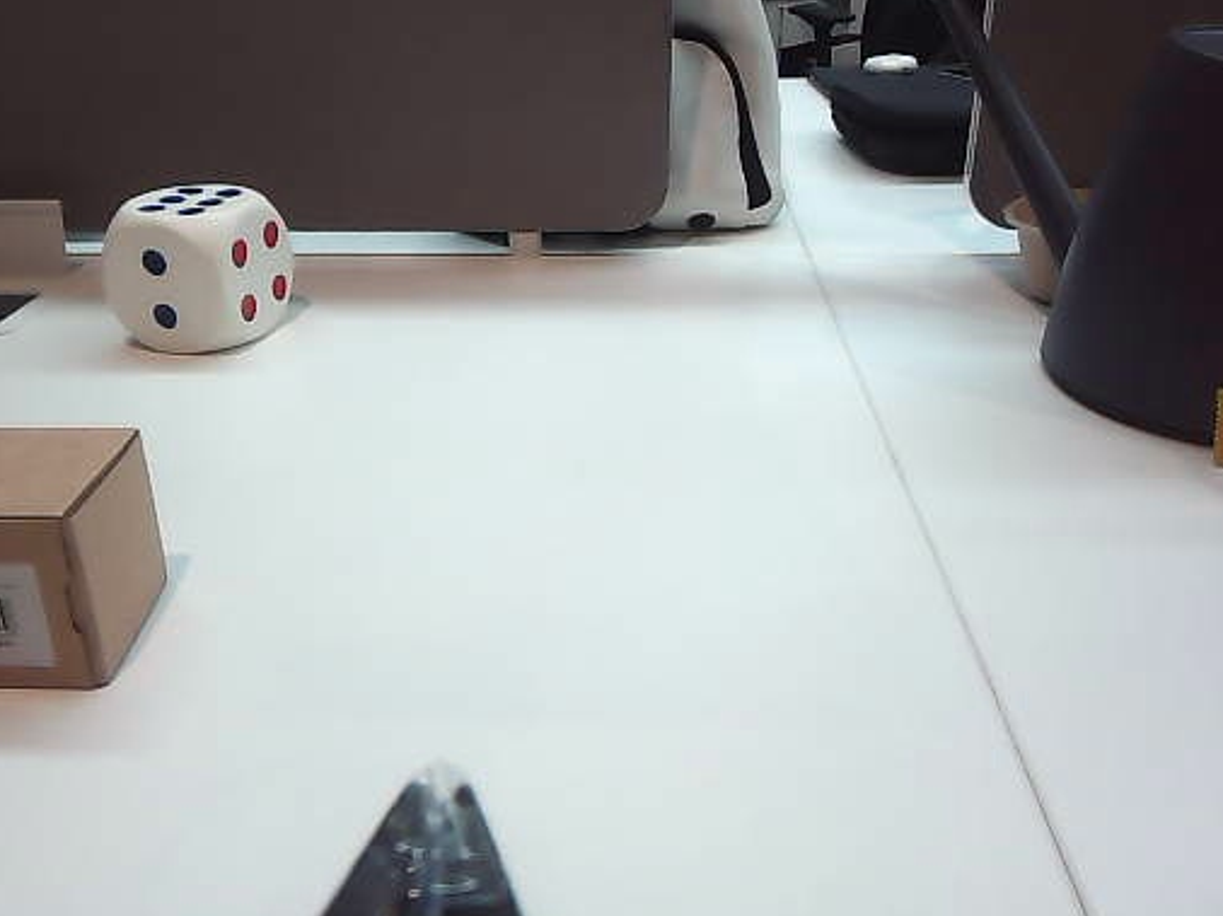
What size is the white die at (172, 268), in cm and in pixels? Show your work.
True size: about 10.5 cm
Opposite edges: (102, 268), (291, 268)
Size in pixels = 291 - 102 = 189 px
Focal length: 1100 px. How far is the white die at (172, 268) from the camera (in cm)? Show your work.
Distance from the camera = focal length * true size / size in pixels = 1100 * 10.5 / 189 = 61.1 cm
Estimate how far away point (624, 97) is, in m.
0.725
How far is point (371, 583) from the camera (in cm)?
42.1
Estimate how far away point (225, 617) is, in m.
0.404
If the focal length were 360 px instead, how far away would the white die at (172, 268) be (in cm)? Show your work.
Distance from the camera = focal length * true size / size in pixels = 360 * 10.5 / 189 = 20.0 cm
